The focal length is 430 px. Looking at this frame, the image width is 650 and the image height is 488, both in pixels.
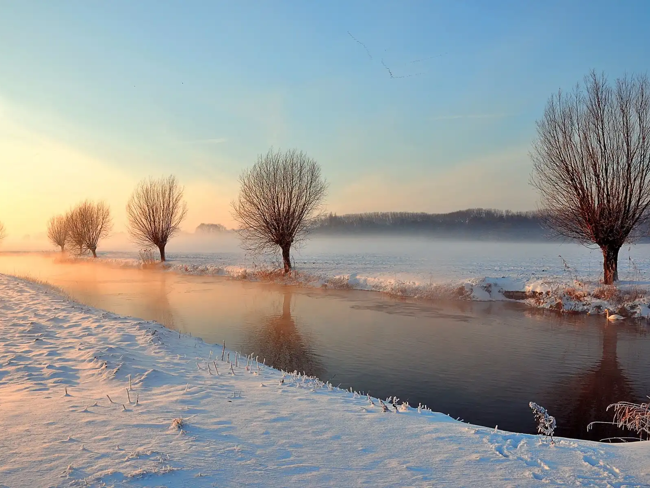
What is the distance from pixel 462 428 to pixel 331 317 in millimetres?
11281

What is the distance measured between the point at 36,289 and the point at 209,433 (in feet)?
62.6

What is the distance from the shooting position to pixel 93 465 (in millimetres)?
3383

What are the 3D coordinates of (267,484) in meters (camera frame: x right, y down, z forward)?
(-0.44, 1.85, 3.29)

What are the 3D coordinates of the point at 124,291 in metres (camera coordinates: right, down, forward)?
(-11.24, 2.69, 23.96)

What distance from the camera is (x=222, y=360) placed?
8.70 meters

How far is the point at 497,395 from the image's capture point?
8.09m

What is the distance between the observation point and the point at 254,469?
3538 millimetres

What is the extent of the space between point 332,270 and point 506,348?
19046 mm

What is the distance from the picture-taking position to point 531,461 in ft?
13.1

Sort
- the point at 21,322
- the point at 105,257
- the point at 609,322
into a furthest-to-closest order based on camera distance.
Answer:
the point at 105,257
the point at 609,322
the point at 21,322

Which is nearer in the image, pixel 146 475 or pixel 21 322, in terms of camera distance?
pixel 146 475

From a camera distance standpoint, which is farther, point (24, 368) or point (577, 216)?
point (577, 216)

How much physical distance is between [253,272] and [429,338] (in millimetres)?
18949

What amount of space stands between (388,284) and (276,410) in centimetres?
1868

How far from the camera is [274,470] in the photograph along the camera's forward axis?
3548 mm

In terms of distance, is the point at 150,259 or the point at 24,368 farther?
the point at 150,259

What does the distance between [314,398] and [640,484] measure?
12.0 ft

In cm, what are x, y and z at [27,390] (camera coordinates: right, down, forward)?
(-396, 195, 567)

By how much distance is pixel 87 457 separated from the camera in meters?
3.52

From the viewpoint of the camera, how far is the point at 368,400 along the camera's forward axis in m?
6.24

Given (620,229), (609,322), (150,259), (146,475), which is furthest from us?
(150,259)

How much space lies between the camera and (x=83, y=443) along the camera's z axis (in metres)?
3.80
